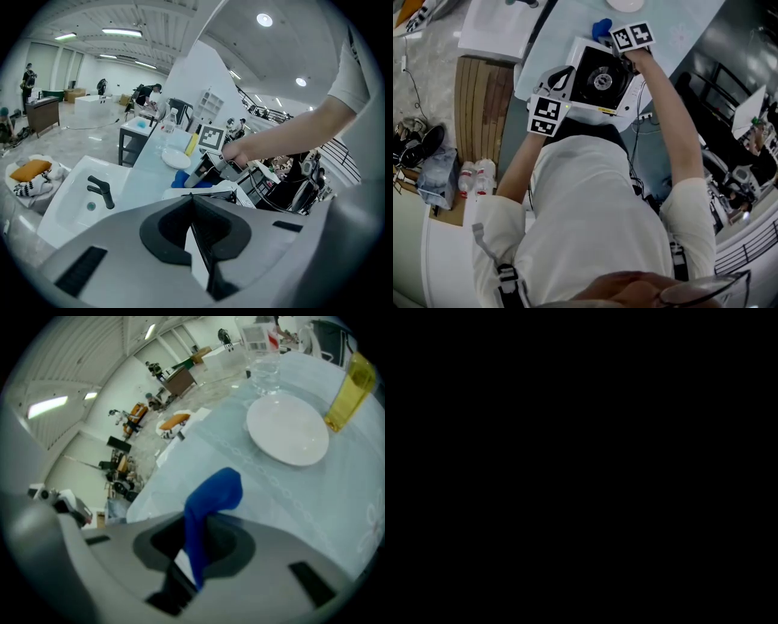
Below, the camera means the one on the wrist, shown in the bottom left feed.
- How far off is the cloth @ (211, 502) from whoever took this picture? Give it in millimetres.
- 89 mm
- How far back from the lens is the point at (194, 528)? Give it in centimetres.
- 8.4 cm
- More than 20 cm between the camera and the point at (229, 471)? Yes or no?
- no
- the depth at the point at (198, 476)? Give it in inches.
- 7.2 in
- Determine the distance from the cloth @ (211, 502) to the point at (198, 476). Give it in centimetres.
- 9.6 cm
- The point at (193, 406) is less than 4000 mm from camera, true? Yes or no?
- yes
